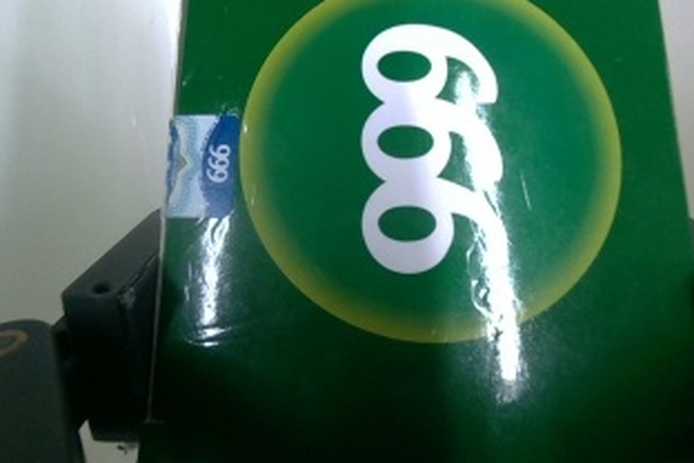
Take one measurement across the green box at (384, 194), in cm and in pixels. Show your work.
True size: about 7.7 cm
Endpoints: (170, 194), (683, 194)
Apparent size = 683 - 170 = 513 px
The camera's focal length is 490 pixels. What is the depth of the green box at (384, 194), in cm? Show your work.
Depth = focal length * true size / apparent size = 490 * 7.7 / 513 = 7.4 cm
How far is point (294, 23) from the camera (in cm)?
7.6
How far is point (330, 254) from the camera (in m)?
0.070
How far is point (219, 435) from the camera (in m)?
0.067
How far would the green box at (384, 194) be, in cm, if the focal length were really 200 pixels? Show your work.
Depth = focal length * true size / apparent size = 200 * 7.7 / 513 = 3.0 cm
